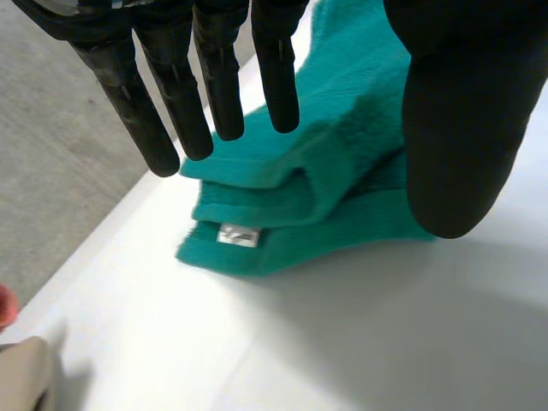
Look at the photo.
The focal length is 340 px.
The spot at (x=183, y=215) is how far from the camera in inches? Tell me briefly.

13.4 inches or so.

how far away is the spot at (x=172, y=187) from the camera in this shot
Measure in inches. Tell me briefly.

Roughly 17.2 inches from the viewpoint.

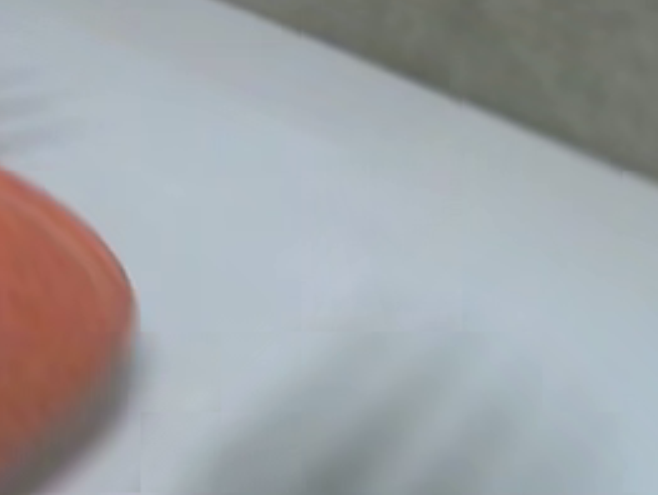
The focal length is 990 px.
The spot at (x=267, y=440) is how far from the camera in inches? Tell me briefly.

11.5 inches or so.

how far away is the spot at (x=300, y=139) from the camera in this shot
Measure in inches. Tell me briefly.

Roughly 20.1 inches from the viewpoint.

